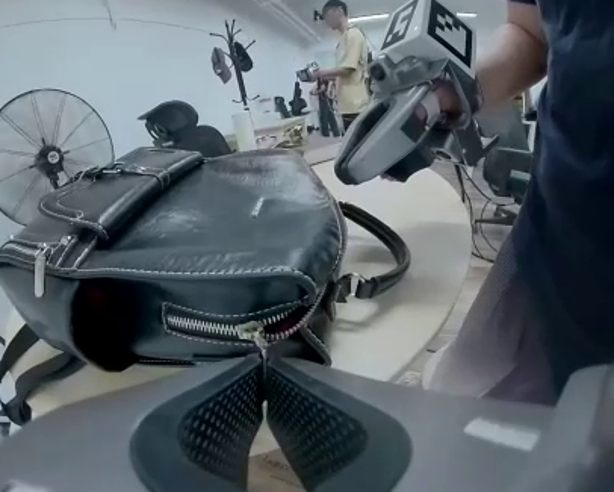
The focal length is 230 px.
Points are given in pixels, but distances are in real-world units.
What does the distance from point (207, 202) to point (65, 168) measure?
4.753ft

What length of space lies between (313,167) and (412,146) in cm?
40.5

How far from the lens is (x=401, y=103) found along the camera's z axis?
0.18m

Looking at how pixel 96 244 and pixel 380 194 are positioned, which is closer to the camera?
pixel 96 244

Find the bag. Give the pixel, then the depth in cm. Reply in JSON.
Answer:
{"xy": [182, 232], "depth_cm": 13.4}

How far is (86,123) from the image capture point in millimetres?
849

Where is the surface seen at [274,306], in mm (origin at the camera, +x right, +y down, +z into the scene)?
(-17, 34, 123)

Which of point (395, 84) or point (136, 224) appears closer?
point (136, 224)

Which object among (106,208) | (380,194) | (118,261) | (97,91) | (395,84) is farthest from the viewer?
(97,91)

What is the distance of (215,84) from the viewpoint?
195.5 cm

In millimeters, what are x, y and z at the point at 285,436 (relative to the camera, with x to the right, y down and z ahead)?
(-6, 90, 88)

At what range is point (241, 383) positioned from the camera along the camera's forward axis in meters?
0.08

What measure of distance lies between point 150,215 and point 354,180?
0.556 feet

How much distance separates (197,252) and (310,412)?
0.09 metres

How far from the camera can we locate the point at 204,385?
69 mm

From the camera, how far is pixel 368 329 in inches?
6.90

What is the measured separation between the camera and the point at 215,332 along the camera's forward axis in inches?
4.43

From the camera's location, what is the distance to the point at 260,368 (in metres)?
0.10
